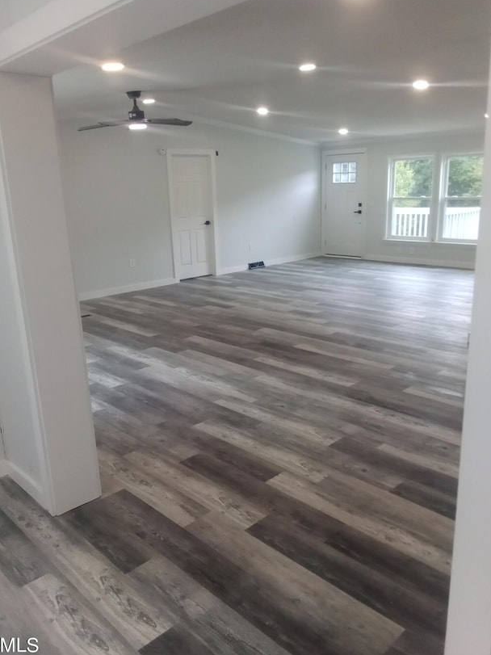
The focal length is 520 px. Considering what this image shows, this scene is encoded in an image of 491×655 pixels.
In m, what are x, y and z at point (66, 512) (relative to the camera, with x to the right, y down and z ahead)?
(-0.88, 0.91, 2.56)

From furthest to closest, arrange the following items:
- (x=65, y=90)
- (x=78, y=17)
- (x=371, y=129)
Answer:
1. (x=371, y=129)
2. (x=65, y=90)
3. (x=78, y=17)

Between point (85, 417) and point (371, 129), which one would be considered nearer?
point (85, 417)

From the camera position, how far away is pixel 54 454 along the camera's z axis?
2485mm

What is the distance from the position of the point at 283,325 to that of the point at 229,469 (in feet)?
10.1

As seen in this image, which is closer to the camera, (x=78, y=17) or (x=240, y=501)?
(x=78, y=17)

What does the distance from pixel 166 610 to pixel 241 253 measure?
7988 millimetres

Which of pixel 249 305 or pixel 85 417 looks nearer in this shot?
pixel 85 417

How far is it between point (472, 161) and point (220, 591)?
345 inches

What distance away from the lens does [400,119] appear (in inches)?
294

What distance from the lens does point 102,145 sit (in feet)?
24.1

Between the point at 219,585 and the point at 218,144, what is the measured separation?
25.9ft

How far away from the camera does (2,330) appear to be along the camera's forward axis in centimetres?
262

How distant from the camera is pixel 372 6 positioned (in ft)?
9.37

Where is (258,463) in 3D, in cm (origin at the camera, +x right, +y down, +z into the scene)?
(8, 77, 298)

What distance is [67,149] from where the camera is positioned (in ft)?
22.9

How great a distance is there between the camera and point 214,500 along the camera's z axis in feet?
8.69

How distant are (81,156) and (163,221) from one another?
5.27 ft

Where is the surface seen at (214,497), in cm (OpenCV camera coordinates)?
(-16, 87, 268)

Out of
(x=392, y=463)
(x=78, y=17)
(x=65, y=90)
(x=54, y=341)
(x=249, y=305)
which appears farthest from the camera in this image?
(x=249, y=305)

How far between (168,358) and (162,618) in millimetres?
3007

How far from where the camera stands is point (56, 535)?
2400 mm

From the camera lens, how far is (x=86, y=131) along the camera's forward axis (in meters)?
7.11
